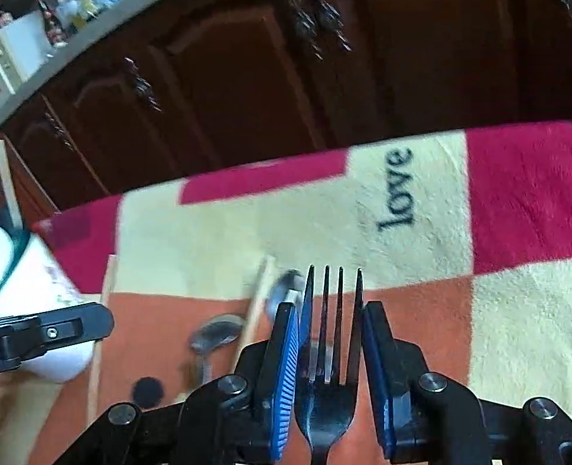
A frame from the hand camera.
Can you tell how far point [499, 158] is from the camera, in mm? approximately 203 millimetres
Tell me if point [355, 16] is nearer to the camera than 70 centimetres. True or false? true
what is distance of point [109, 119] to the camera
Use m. approximately 0.832 metres
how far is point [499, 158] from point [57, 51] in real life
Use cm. approximately 95.3 centimetres
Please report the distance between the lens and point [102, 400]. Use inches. approximately 10.0 inches
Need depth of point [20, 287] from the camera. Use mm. approximately 235 millimetres
